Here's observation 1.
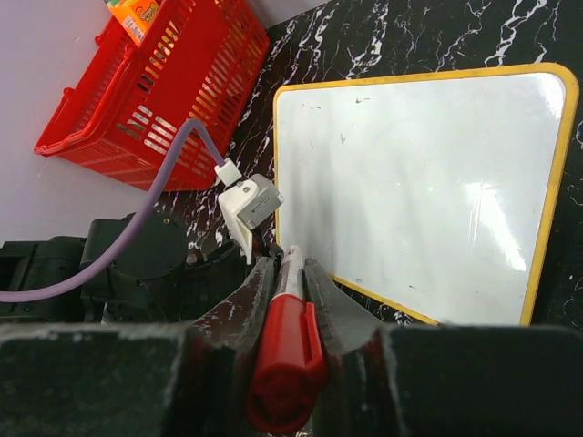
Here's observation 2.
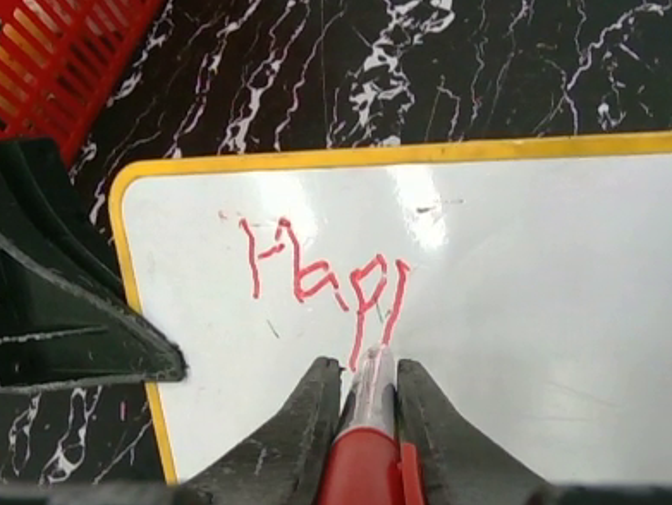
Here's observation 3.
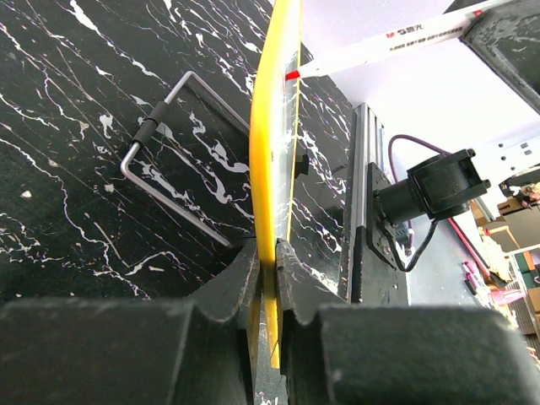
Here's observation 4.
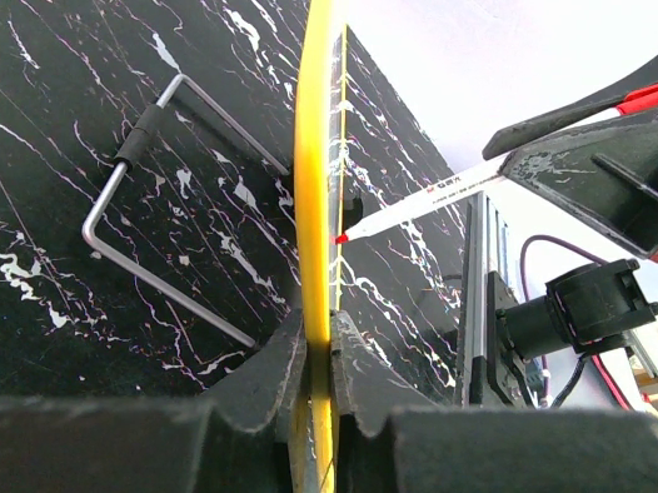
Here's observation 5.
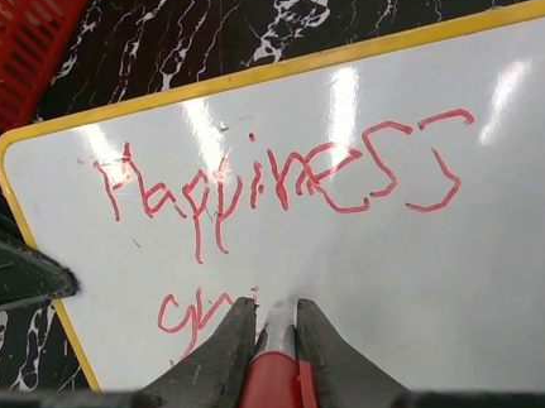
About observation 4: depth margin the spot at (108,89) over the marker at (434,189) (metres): 0.062
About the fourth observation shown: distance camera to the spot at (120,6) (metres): 0.310
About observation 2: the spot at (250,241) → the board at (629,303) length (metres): 0.131
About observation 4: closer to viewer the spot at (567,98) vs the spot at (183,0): spot at (183,0)
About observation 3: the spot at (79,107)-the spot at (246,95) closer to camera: spot at (79,107)
